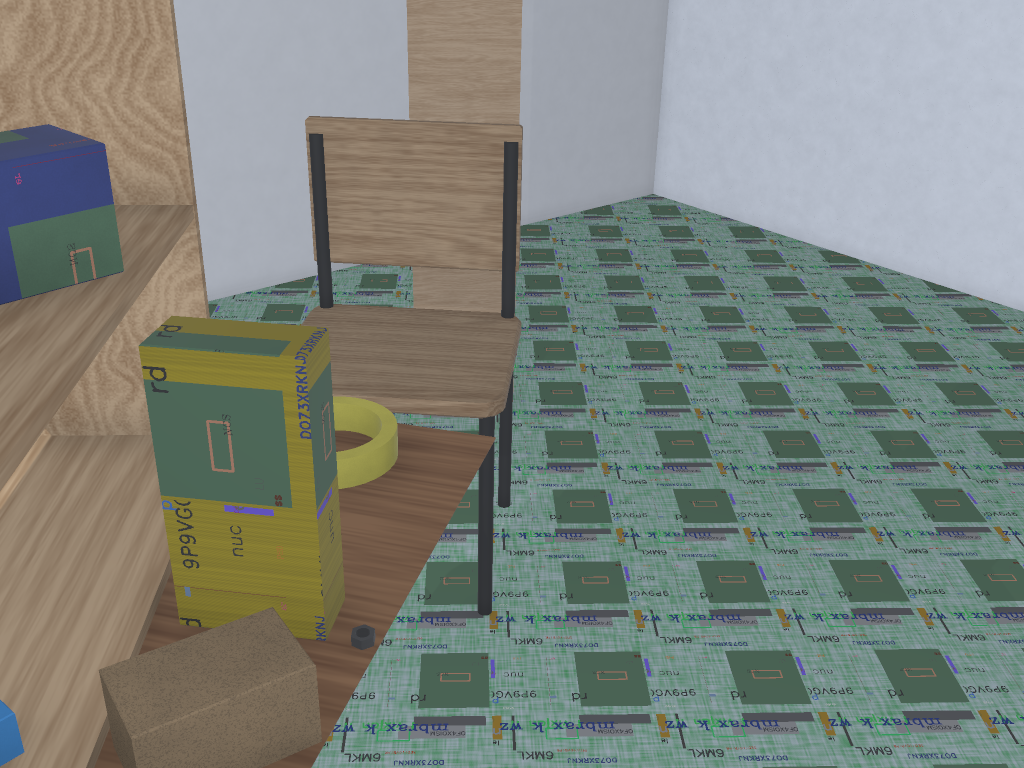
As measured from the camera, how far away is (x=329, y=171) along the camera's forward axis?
6.855 ft

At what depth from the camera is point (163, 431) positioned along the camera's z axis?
0.56 meters

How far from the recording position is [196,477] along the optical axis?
0.57 m

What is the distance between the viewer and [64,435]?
2.621ft

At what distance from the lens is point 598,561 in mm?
2210

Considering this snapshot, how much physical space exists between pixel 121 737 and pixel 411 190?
1682 millimetres

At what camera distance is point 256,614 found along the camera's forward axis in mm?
551

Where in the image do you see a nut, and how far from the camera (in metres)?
(363,637), 0.604 metres

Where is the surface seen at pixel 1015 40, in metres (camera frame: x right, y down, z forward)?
(1.555, -1.061, 3.284)

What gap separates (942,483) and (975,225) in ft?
4.55

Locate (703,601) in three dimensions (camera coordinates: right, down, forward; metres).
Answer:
(0.378, 0.429, 2.098)

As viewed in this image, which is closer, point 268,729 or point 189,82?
point 268,729

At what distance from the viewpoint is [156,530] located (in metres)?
0.69

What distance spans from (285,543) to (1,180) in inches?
9.36

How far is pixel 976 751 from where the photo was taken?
1.76m

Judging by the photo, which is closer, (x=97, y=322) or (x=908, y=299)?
(x=97, y=322)

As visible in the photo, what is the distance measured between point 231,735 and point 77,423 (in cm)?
37.3

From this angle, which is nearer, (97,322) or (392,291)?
(97,322)
